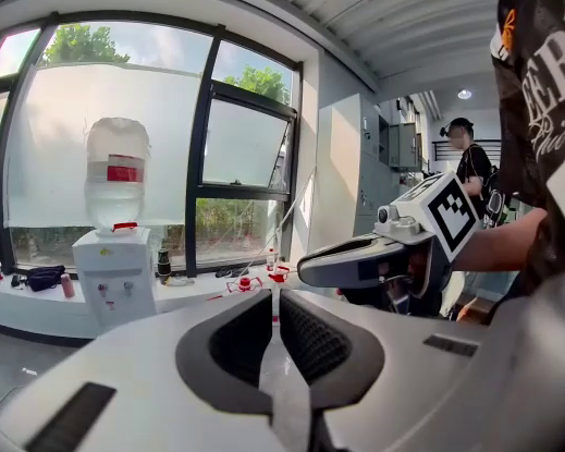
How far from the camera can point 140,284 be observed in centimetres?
53.2

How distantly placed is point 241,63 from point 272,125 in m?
0.685

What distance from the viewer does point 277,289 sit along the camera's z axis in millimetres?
1114

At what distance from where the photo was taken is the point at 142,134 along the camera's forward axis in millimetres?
492

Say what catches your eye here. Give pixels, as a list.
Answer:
- dispenser (112, 275)

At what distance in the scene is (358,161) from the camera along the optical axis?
1050 millimetres

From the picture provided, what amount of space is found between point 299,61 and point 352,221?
6.074ft

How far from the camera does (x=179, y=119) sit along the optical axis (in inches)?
37.77

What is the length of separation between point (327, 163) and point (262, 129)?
2.243 feet

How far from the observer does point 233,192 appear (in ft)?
4.274

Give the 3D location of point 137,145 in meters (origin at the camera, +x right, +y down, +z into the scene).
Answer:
(-0.590, -0.316, 0.485)

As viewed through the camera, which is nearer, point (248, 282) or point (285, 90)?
point (248, 282)

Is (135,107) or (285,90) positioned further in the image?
(285,90)

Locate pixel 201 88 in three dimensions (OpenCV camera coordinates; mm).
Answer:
(-611, -1033, 921)

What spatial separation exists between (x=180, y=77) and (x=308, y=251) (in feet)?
6.086

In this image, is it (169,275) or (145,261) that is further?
(169,275)

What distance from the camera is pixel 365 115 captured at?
1015 mm

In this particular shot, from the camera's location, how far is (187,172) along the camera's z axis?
1.029m
